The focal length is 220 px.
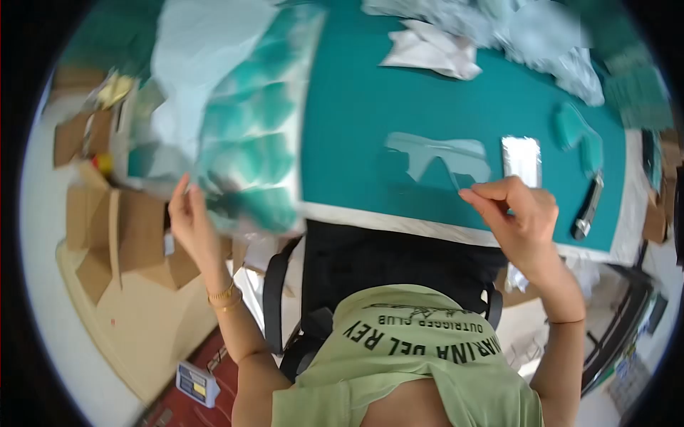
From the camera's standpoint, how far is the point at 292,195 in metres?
0.275

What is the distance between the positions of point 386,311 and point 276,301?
288 mm

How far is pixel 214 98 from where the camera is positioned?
0.808ft

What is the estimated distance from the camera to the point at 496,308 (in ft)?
1.317

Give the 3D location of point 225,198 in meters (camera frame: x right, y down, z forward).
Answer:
(-0.199, -0.026, 0.292)

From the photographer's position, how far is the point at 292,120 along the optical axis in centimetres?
24.7

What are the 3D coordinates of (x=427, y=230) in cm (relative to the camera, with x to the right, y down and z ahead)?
(9.7, 2.0, 28.7)

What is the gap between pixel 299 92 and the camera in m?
0.239

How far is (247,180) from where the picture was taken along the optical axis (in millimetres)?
271

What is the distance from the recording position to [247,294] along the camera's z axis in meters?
1.012

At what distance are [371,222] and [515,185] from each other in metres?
0.188

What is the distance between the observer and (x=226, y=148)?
0.263 metres

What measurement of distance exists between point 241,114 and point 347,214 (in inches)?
8.09

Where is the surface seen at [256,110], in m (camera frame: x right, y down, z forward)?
(-0.131, -0.140, 0.245)

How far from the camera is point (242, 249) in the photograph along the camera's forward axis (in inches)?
34.96
